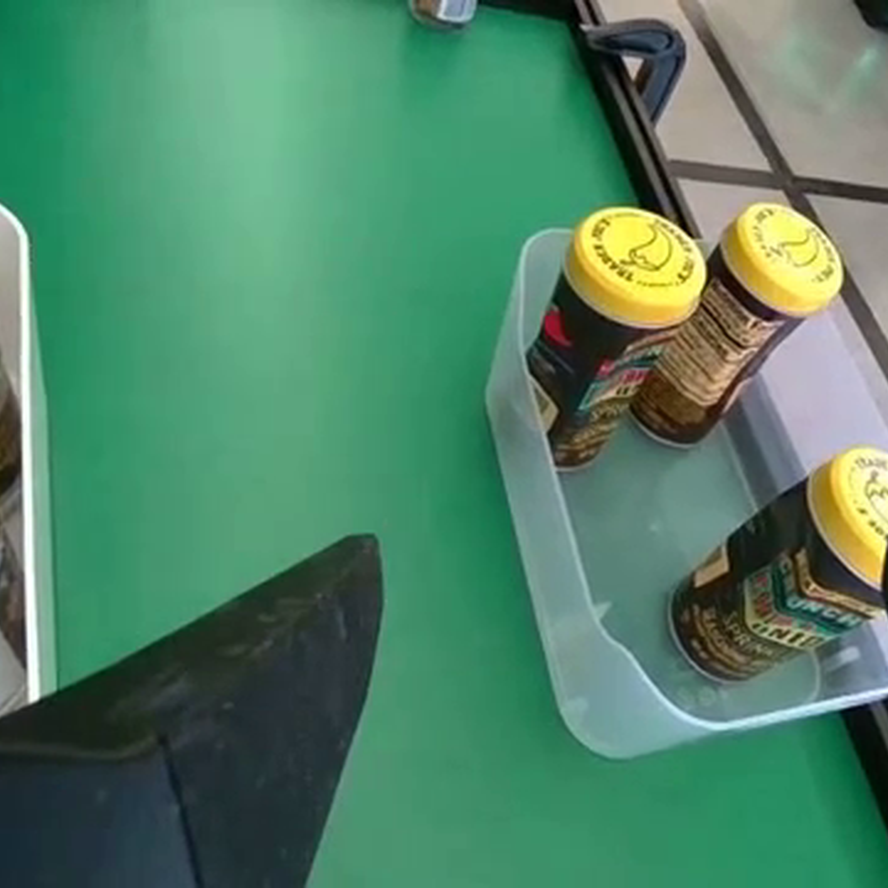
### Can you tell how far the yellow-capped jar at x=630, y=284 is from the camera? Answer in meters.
About 0.271 meters.

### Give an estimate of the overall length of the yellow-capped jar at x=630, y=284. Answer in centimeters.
Roughly 8.7 centimeters at its longest.

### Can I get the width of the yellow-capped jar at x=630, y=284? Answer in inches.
Looks like 1.8 inches.

